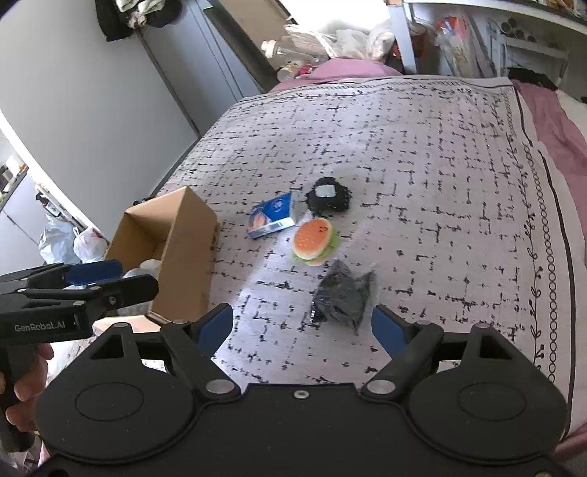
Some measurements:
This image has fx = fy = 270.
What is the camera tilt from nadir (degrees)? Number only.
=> 42
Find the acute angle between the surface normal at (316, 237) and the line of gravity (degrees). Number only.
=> 4
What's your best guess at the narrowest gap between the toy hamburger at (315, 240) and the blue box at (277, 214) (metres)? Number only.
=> 0.036
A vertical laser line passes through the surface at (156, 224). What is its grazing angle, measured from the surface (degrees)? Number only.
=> 0
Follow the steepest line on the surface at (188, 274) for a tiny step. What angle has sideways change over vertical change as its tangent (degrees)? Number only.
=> 1
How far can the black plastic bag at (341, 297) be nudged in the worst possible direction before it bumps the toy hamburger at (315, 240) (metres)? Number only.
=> 0.015
